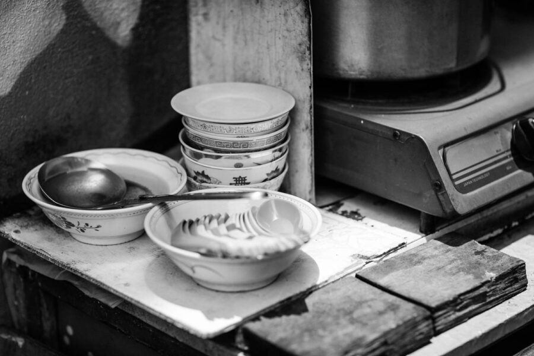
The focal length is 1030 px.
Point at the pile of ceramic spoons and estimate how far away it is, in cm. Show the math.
Pixel: (242, 232)
Endpoints: (172, 238), (300, 226)
Size in pixels = √((300 - 172)² + (238 - 226)²) = 129 px
Actual size ≈ 12.9 cm
Depth = focal length · actual size / size in pixels = 1030 · 12.9 / 129 = 103.0 cm
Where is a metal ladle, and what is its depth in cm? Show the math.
Pixel: (105, 186)
Endpoints: (37, 179), (263, 197)
Size in pixels = √((263 - 37)² + (197 - 179)²) = 227 px
Actual size ≈ 25.1 cm
Depth = focal length · actual size / size in pixels = 1030 · 25.1 / 227 = 113.9 cm
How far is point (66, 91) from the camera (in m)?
1.231
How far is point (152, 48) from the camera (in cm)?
132.8
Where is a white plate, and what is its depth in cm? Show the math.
Pixel: (232, 102)
Endpoints: (171, 103), (294, 102)
Size in pixels = √((294 - 171)² + (103 - 102)²) = 123 px
Actual size ≈ 14.2 cm
Depth = focal length · actual size / size in pixels = 1030 · 14.2 / 123 = 118.9 cm
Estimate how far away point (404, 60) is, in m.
1.179
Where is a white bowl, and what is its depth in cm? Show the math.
Pixel: (223, 265)
Endpoints: (148, 235), (313, 235)
Size in pixels = 313 - 148 = 165 px
Actual size ≈ 16.3 cm
Depth = focal length · actual size / size in pixels = 1030 · 16.3 / 165 = 101.8 cm
